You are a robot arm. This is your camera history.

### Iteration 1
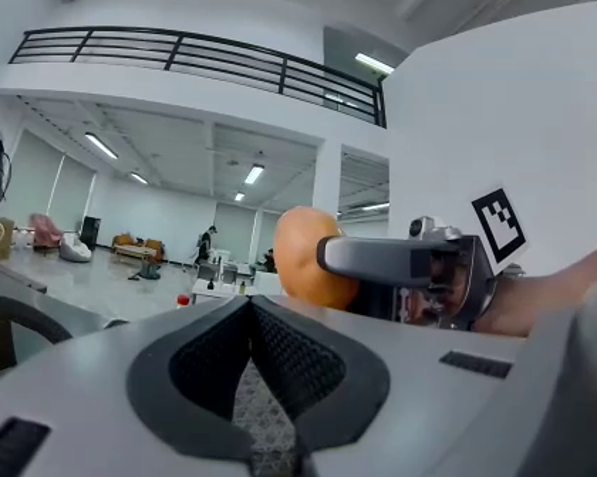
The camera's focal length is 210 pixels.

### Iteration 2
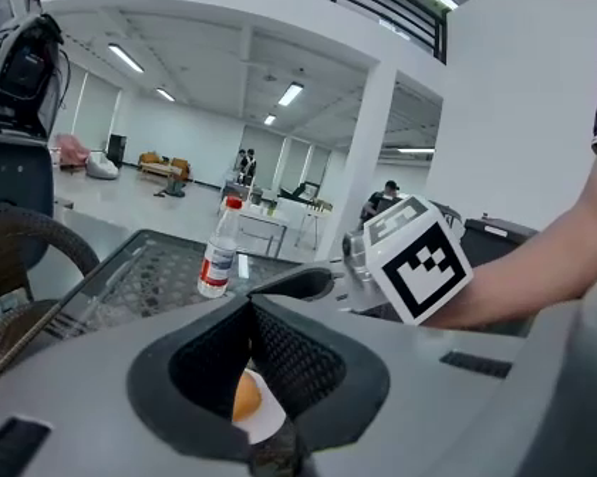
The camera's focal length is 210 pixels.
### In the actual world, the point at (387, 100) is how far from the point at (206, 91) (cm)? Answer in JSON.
{"estimate_cm": 429}

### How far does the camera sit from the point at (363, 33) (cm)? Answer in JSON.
{"estimate_cm": 155}

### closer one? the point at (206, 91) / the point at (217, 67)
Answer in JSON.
{"estimate": "point at (217, 67)"}

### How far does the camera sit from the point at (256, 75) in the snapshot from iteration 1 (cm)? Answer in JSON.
{"estimate_cm": 222}

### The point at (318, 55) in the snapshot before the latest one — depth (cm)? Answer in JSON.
{"estimate_cm": 269}

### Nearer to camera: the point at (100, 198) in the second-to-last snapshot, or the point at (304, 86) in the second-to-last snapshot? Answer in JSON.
{"estimate": "point at (304, 86) in the second-to-last snapshot"}

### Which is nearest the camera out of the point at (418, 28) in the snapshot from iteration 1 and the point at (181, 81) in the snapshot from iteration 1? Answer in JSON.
{"estimate": "point at (181, 81) in the snapshot from iteration 1"}

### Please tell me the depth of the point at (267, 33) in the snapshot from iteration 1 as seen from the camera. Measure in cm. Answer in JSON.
{"estimate_cm": 233}

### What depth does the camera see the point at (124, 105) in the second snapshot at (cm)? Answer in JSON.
{"estimate_cm": 362}

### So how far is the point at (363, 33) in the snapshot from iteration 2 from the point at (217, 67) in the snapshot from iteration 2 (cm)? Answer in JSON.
{"estimate_cm": 266}

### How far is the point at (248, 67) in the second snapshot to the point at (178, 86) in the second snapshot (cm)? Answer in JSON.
{"estimate_cm": 263}

